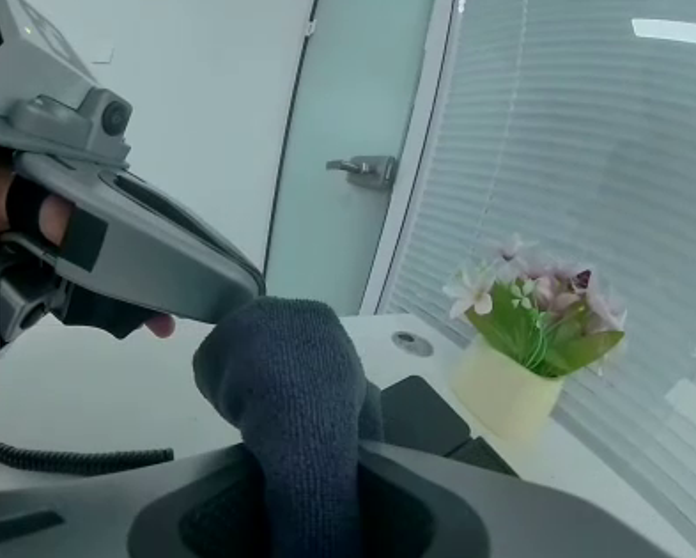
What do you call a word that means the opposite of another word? An antonym
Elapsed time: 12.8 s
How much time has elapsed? 12.8 s
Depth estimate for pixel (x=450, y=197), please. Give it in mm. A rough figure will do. The distance between the lens and pixel (x=450, y=197) is 493mm.
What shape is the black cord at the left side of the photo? It is coiled like a long spring.
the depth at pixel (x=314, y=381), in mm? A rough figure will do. Pixel (x=314, y=381) lies at roughly 79mm from the camera.
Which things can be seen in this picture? There is a dark cloth, grey gripper parts, a coiled cord, a pot of flowers, a door with a handle, and window blinds.
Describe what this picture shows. A grey gripper device holds a dark cloth above a white table, with another hand-held device at the left and a pot of flowers near a window with blinds.
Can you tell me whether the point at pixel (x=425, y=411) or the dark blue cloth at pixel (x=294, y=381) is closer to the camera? Depth-wise, of the point at pixel (x=425, y=411) and the dark blue cloth at pixel (x=294, y=381), the nearer is the dark blue cloth.
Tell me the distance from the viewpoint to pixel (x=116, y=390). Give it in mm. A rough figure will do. The image puts pixel (x=116, y=390) at a depth of 163mm.
